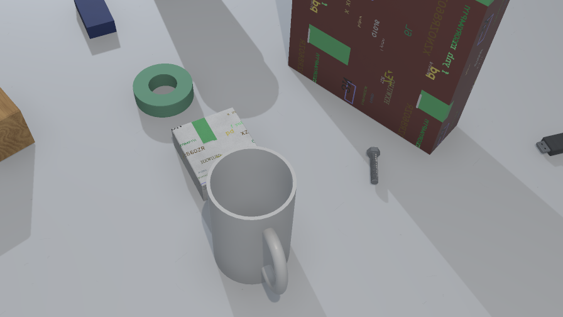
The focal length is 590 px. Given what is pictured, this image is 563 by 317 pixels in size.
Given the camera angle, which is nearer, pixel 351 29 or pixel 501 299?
pixel 501 299

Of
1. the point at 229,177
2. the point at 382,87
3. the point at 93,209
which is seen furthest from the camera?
the point at 382,87

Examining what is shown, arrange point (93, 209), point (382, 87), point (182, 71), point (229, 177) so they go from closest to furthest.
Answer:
point (229, 177) < point (93, 209) < point (382, 87) < point (182, 71)

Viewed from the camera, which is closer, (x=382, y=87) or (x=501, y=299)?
(x=501, y=299)

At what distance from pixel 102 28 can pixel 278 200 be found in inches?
13.84

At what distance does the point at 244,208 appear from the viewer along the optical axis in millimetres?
567

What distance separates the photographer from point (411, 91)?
602mm

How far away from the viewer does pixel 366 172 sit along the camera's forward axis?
2.051 ft

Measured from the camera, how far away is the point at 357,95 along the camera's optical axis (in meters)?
0.66

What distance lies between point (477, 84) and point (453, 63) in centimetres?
18.5

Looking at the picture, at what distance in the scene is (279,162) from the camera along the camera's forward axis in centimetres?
49.5

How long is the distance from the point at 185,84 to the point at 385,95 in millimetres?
223

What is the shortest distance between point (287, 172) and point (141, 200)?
180 mm

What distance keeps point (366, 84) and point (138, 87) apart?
9.97 inches

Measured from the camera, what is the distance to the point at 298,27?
0.66 metres

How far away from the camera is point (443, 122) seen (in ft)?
1.97

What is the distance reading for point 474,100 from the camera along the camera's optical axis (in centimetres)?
69.5

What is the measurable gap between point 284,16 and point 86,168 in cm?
32.7

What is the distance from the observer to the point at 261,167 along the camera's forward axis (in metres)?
0.51

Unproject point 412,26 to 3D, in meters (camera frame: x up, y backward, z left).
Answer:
(0.123, -0.550, -0.122)

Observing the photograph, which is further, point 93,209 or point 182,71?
point 182,71

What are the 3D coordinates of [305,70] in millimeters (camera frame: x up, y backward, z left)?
(104, -700, -29)

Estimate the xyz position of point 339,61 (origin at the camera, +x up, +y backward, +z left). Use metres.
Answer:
(0.106, -0.649, -0.064)
